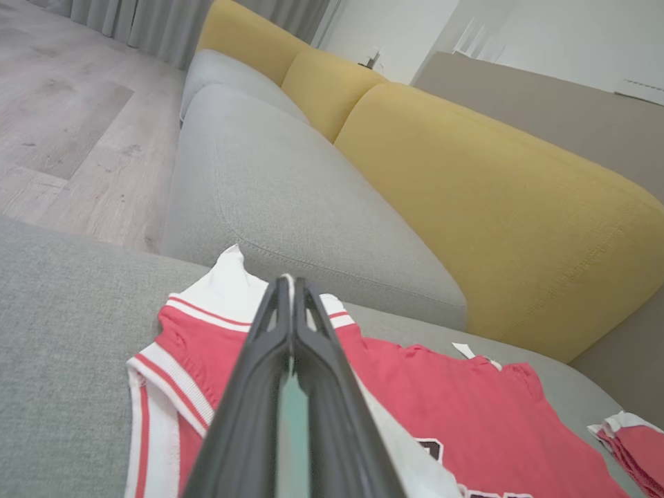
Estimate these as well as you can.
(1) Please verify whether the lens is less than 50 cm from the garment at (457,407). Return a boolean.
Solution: true
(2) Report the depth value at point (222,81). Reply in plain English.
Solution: 132.9 cm.
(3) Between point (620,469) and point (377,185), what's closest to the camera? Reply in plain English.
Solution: Point (620,469).
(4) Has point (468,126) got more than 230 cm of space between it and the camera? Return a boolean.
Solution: false
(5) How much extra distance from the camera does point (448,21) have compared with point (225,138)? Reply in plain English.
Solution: Approximately 91.3 cm.
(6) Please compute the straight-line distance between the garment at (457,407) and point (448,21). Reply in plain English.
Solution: I get 184.0 cm.
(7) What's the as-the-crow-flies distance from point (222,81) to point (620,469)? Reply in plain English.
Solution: I'd say 151.8 cm.
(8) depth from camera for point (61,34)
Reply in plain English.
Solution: The camera is 200.5 cm from point (61,34).
